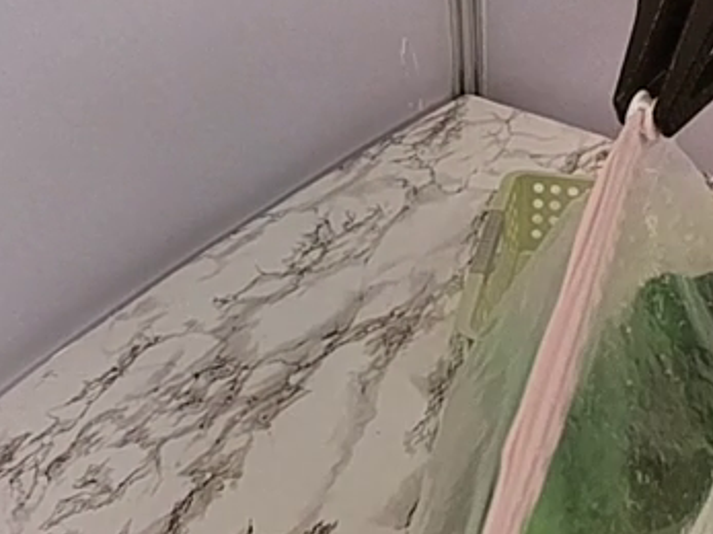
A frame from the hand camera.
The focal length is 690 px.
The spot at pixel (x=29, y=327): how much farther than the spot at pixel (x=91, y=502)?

0.129 m

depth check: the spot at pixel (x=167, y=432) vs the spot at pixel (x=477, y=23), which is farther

the spot at pixel (x=477, y=23)

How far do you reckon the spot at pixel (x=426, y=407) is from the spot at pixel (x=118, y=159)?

0.356 m

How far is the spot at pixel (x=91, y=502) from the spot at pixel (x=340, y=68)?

0.524 m

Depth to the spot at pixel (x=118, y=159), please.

0.610 m

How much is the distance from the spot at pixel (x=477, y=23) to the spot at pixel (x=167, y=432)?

0.646 m

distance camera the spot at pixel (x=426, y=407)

0.496 m

